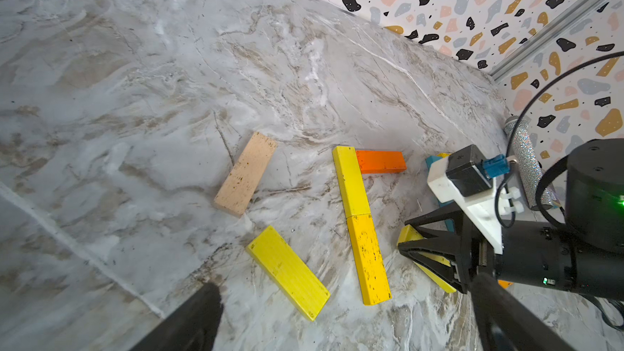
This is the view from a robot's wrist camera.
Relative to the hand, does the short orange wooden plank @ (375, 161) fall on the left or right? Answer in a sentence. Relative to the gripper, the short orange wooden plank @ (375, 161) is on the right.
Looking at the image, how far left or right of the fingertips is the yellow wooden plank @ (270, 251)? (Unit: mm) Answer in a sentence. The TCP must translate sideways to align with the yellow wooden plank @ (270, 251), by 63 mm left.
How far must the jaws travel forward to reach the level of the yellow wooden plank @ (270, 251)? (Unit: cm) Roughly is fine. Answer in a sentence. The fingertips would draw level with the yellow wooden plank @ (270, 251) after a forward move of 11 cm.
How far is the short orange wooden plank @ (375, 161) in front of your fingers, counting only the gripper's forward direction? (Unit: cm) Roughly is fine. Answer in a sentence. Ignoring sideways offset, the short orange wooden plank @ (375, 161) is ahead of the fingertips along the gripper's axis by 24 cm.
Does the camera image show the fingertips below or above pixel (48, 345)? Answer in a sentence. The fingertips appear above pixel (48, 345) in the camera image.
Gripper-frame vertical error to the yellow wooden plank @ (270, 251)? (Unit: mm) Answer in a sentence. The TCP, moving up or down in the gripper's own frame to center on the yellow wooden plank @ (270, 251), needs to go 92 mm down.
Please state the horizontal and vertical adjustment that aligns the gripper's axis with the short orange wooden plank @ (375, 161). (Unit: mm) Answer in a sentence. In the gripper frame, pointing the fingers straight at the short orange wooden plank @ (375, 161) calls for a shift of 55 mm right and 75 mm down.
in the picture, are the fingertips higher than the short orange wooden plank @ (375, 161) No.
